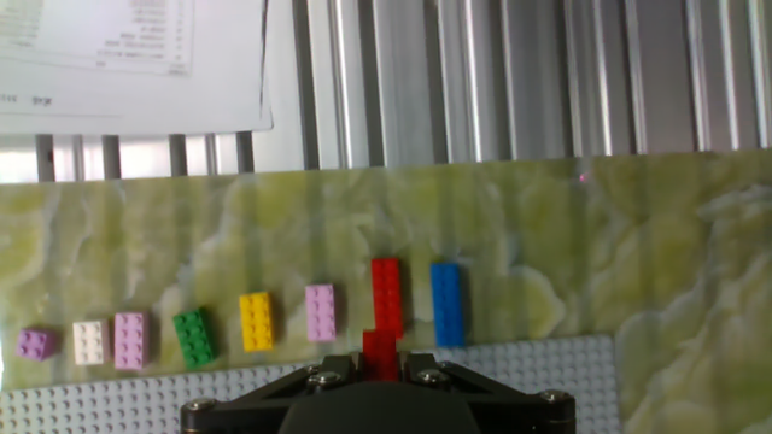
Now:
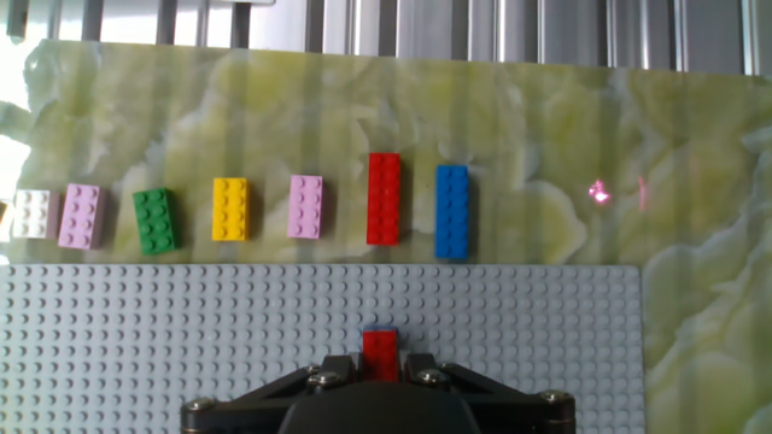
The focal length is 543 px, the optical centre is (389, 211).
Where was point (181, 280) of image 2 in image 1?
[222, 384]
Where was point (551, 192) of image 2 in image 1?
[532, 275]
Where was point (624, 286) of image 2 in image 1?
[599, 353]
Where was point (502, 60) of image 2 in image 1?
[479, 160]
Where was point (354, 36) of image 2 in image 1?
[346, 150]
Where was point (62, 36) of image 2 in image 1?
[87, 177]
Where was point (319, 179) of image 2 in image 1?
[329, 287]
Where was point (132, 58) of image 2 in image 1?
[152, 191]
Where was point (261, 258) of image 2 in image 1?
[287, 357]
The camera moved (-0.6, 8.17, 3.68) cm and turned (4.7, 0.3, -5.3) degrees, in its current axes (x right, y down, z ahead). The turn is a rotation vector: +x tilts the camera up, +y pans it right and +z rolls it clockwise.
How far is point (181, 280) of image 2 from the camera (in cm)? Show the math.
Same point in image 1: (222, 384)
Lens distortion: small
Corrected for the turn = (222, 384) rotated by (-4.7, -0.3, 5.3) degrees = (196, 418)
Parallax in y = 418 - 280 = 138 px
Pixels from centre = 418 - 211 = 207 px
Depth = (focal length * move down - pixels from centre * move ahead) / parallax = (543 * 8.17 - 207 * 3.68) / 138 = (4436.31 - 761.76) / 138 = 3674.55 / 138 = 26.6 cm
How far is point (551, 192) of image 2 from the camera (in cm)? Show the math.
Same point in image 1: (532, 275)
Lens distortion: small
Corrected for the turn = (532, 275) rotated by (-4.7, -0.3, 5.3) degrees = (522, 334)
Parallax in y = 334 - 192 = 142 px
Pixels from centre = 334 - 211 = 123 px
Depth = (focal length * move down - pixels from centre * move ahead) / parallax = (543 * 8.17 - 123 * 3.68) / 142 = (4436.31 - 452.64) / 142 = 3983.67 / 142 = 28.1 cm
